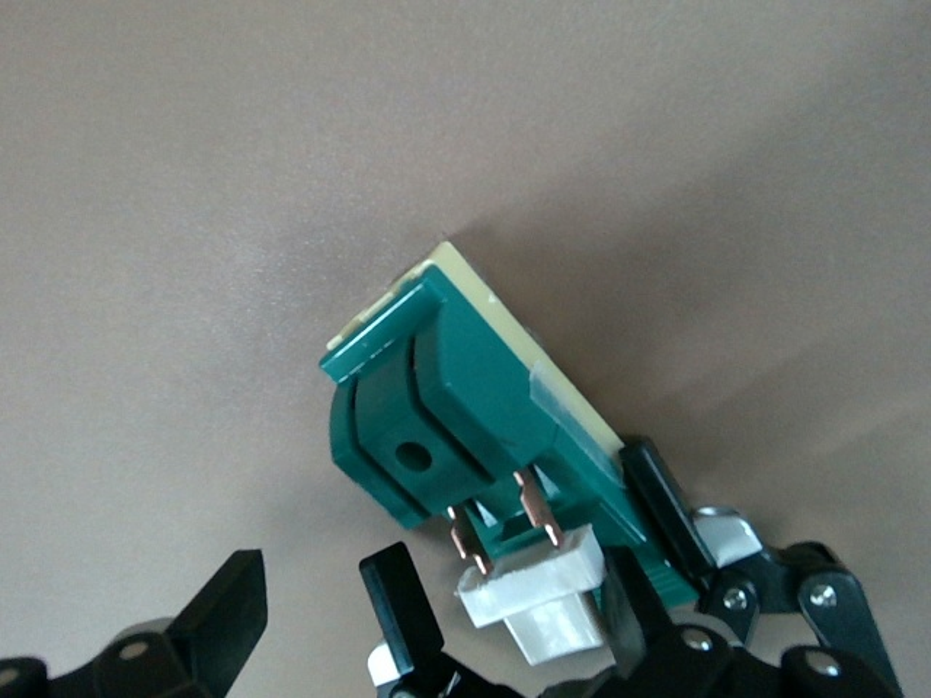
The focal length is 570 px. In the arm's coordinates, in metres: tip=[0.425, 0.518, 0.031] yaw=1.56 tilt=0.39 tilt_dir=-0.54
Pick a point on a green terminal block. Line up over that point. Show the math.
Green terminal block: at (451, 403)
Going straight down, the gripper lands at: (453, 489)
Error right in the picture ≈ 0.010 m
Error up in the picture ≈ 0.062 m
Picture right, in the arm's axes = (cos(yaw), sin(yaw)) = (cos(1.56), sin(1.56)) = (0.011, 1.000)
Picture up, in the arm's axes = (-sin(yaw), cos(yaw)) = (-1.000, 0.011)
Move = error right × picture right + error up × picture up = 0.010 × (0.011, 1.000) + 0.062 × (-1.000, 0.011) = (-0.062, 0.011) m
New position = tip + move = (0.425, 0.518) + (-0.062, 0.011) = (0.363, 0.529) m
Length of the move = √((-0.062)² + 0.011²) = 0.063 m
Lined up before moving (within 0.02 m)? 0.063 ≥ 0.02, so no
